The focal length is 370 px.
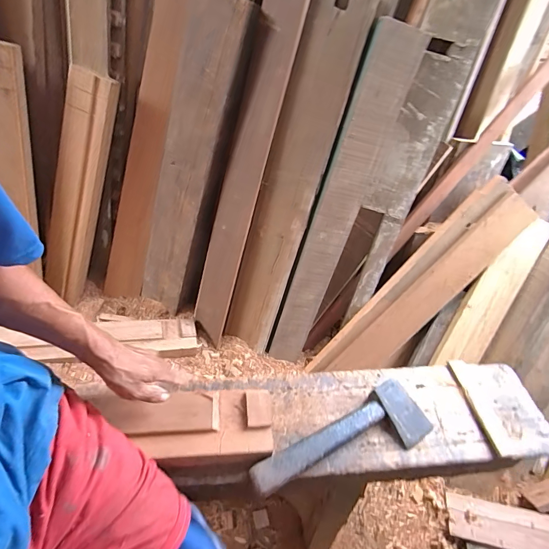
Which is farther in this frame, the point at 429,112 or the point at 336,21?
the point at 429,112

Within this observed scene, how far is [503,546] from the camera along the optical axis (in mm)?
956

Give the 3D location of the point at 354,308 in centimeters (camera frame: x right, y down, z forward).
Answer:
(25.0, 10.7, 115.0)

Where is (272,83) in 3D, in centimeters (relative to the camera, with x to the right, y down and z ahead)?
(-0.5, -42.3, 81.3)

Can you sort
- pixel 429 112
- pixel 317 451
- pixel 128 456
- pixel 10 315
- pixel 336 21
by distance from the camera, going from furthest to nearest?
pixel 429 112
pixel 336 21
pixel 317 451
pixel 128 456
pixel 10 315

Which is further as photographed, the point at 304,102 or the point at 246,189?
the point at 246,189

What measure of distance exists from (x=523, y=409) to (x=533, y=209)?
23.85 inches

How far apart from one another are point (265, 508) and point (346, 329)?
56.5 centimetres

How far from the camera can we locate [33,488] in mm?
405

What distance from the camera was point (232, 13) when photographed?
748mm

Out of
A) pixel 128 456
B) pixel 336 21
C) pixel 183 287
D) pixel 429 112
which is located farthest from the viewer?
pixel 183 287

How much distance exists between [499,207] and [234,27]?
82.6 centimetres

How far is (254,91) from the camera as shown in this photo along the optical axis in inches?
32.78

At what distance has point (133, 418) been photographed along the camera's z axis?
56.5 cm

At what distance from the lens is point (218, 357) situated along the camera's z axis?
44.21 inches

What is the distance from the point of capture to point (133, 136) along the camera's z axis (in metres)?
0.920

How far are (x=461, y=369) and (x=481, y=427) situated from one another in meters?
0.116

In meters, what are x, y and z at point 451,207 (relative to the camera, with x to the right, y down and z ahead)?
(0.520, -0.198, 1.077)

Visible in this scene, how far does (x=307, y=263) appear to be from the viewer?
1004 millimetres

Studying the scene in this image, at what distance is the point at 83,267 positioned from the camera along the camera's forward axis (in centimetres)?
108.6

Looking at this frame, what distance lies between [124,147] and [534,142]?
4.835ft

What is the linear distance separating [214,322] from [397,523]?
759 mm

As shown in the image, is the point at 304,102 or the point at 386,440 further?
the point at 304,102
